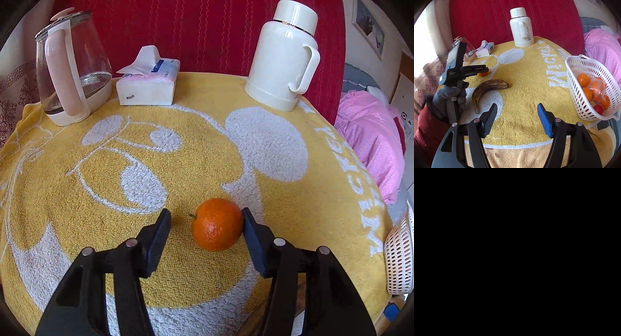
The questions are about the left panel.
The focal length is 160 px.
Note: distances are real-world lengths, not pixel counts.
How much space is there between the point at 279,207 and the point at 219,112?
0.535ft

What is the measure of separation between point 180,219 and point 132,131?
0.414ft

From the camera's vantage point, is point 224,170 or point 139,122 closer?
point 224,170

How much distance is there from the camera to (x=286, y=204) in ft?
0.49

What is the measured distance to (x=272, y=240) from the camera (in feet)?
0.26

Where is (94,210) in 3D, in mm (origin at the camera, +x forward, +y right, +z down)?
(117, -101, 36)

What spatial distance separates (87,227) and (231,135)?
192 millimetres

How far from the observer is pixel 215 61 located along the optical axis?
0.54m

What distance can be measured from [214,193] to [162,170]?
0.05m

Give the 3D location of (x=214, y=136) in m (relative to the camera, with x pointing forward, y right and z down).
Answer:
(0.193, 0.012, -0.042)

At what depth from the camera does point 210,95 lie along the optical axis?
26.8 centimetres

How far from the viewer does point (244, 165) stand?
0.562 ft

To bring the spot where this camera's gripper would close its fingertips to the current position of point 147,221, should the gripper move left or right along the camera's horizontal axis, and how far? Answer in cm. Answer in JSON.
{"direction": "left", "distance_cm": 4.8}

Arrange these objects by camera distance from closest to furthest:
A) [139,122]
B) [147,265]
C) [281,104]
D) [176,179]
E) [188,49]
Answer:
[147,265] → [176,179] → [139,122] → [281,104] → [188,49]

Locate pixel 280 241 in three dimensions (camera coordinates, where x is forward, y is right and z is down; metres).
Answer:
(0.074, 0.041, 0.039)

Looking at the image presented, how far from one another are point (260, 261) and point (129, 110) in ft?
0.81

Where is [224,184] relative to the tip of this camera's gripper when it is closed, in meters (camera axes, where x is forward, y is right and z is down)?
(0.023, 0.019, -0.021)

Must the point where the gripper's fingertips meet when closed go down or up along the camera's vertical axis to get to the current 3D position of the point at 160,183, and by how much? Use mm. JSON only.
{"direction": "up", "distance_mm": 23}

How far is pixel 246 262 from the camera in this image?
0.11m

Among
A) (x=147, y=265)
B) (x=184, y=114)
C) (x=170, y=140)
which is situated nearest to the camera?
(x=147, y=265)

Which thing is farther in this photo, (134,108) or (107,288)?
(134,108)

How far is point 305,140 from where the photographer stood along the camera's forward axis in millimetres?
224

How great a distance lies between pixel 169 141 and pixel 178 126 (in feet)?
0.10

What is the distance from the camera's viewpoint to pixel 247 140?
7.80 inches

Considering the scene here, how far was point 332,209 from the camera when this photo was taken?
0.15m

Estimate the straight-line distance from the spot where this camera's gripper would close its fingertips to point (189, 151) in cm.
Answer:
6.9
